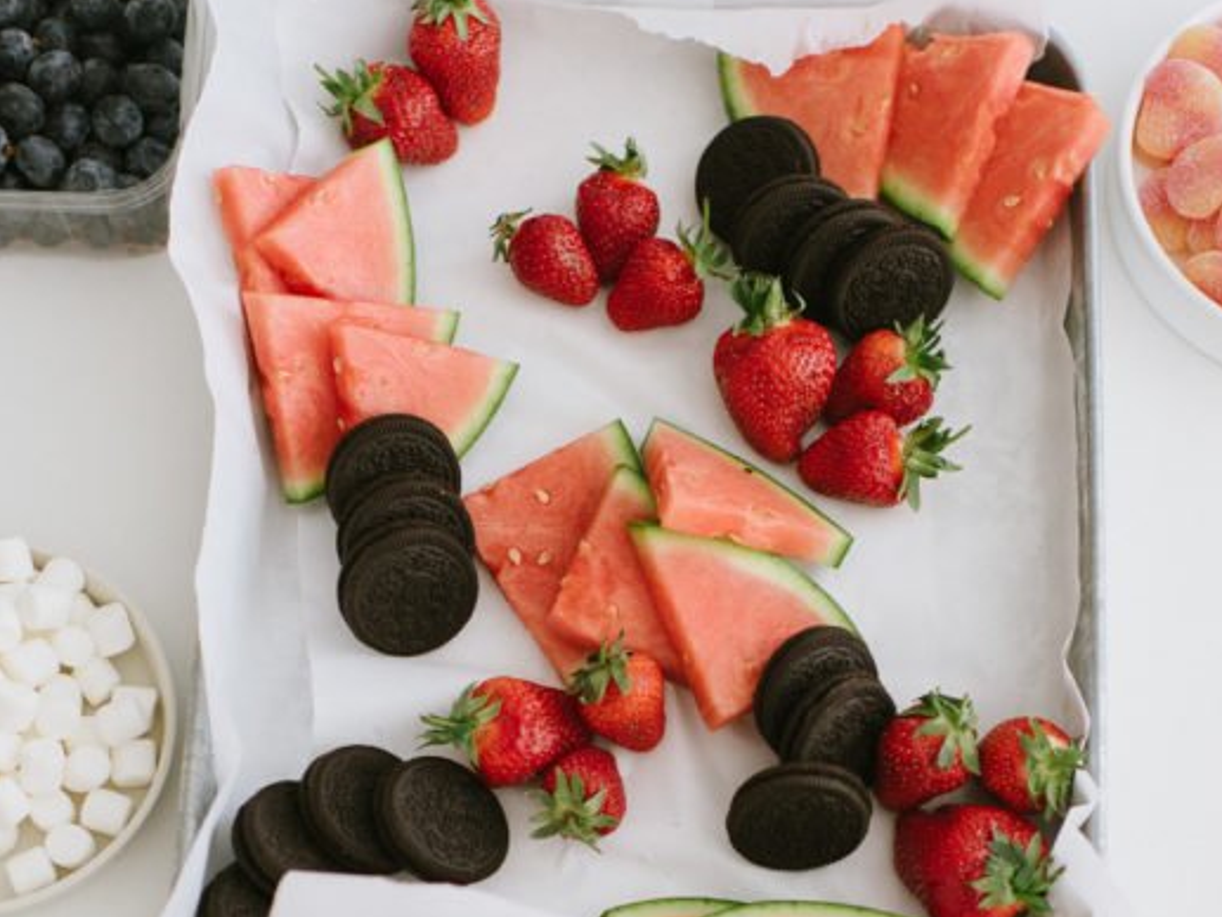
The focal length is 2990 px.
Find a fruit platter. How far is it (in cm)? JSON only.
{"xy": [639, 521], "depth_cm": 93.7}
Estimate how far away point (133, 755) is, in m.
0.912
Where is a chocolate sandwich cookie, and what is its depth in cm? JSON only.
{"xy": [797, 816], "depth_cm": 89.7}
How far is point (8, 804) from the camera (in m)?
0.905
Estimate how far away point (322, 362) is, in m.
0.943
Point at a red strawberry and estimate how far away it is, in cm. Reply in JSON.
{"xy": [774, 367], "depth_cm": 93.9}
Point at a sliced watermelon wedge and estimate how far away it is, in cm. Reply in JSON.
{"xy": [547, 525], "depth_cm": 94.3}
